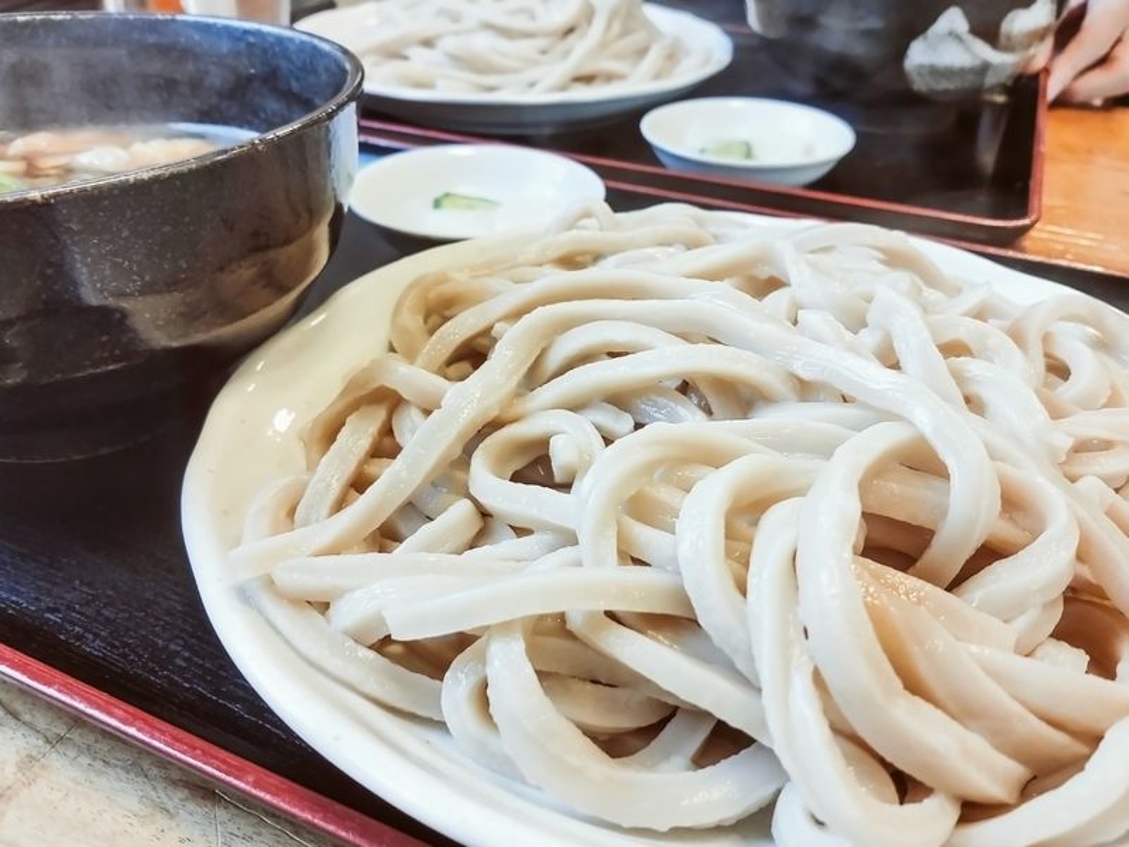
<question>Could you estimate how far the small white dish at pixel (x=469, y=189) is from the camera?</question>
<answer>59.8 cm.</answer>
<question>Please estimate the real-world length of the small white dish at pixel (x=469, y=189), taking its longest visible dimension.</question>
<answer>9.8 cm.</answer>
